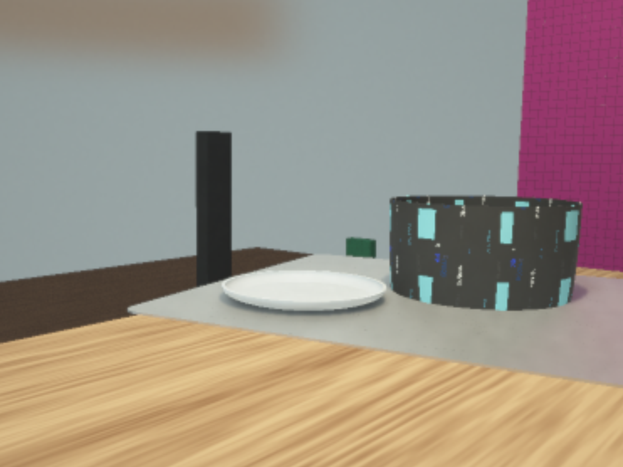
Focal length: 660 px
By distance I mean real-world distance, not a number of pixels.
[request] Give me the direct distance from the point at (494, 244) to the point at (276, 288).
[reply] 0.20 m
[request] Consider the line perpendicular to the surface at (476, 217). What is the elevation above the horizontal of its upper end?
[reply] 0°
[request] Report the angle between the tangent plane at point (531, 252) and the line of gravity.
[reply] 2°
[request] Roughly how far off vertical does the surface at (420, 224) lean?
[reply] 1°
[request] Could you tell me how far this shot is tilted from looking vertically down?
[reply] 84°
